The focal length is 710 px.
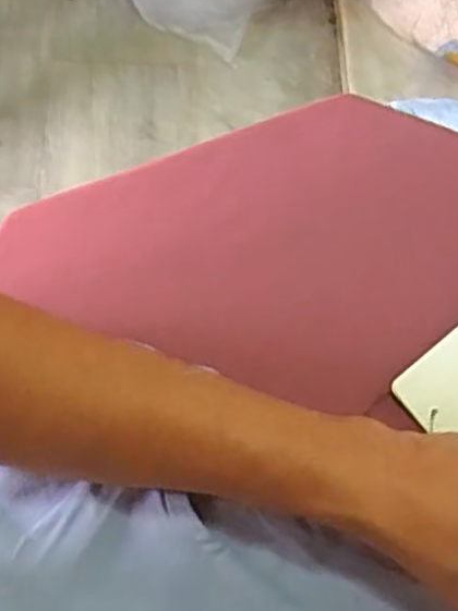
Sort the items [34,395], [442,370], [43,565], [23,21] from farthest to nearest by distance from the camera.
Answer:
[23,21], [442,370], [43,565], [34,395]

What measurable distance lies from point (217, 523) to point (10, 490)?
0.100 metres

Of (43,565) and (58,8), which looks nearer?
(43,565)

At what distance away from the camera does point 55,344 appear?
311mm

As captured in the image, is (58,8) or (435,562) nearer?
(435,562)

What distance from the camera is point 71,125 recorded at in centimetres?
134.1

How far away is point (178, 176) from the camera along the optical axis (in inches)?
15.95

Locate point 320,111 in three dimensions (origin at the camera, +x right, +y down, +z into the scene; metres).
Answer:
(0.054, -0.119, 0.426)

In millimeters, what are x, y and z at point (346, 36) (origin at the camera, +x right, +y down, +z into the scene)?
(246, -574, 1476)

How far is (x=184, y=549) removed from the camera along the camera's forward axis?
341mm

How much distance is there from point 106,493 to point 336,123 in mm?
244

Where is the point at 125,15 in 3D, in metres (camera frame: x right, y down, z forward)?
(-0.213, -0.602, 1.389)

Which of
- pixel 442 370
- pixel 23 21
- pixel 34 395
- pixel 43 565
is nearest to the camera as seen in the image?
pixel 34 395

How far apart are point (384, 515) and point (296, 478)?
3.7cm

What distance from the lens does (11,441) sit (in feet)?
1.021

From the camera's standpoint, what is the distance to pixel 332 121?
0.422m

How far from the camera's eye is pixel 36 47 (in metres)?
1.369

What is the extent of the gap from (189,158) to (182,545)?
0.209 metres

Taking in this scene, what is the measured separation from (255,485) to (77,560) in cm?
9.5

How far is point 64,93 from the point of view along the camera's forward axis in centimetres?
135.0

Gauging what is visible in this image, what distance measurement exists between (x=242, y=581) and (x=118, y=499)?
0.217 ft

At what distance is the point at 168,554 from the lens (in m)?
0.340
